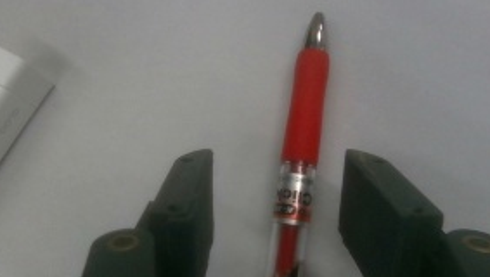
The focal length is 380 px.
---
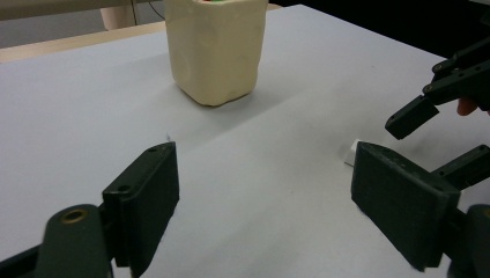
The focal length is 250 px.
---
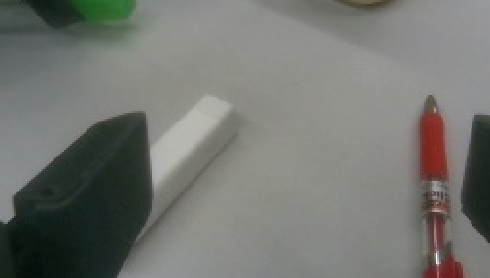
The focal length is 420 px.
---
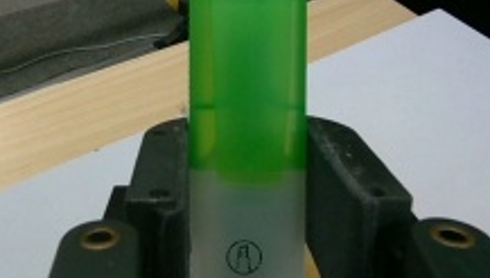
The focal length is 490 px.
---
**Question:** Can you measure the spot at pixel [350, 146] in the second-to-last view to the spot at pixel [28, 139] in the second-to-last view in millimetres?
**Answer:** approx. 173 mm

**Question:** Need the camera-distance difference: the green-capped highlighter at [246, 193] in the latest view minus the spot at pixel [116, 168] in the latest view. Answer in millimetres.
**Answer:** approx. -244 mm

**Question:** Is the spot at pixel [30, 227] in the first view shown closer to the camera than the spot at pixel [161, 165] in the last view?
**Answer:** no

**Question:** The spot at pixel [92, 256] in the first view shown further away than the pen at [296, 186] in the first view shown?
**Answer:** no

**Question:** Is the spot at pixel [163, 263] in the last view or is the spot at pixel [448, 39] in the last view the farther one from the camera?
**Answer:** the spot at pixel [448, 39] in the last view

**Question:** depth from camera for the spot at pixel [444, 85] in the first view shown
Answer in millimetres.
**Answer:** approx. 127 mm

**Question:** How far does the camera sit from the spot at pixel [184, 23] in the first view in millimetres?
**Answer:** approx. 145 mm

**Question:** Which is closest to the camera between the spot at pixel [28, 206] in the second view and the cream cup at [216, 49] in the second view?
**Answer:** the spot at pixel [28, 206] in the second view

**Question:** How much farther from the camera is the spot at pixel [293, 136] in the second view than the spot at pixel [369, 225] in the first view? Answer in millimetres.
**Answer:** 183 mm

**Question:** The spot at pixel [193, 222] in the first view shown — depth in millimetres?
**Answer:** approx. 70 mm

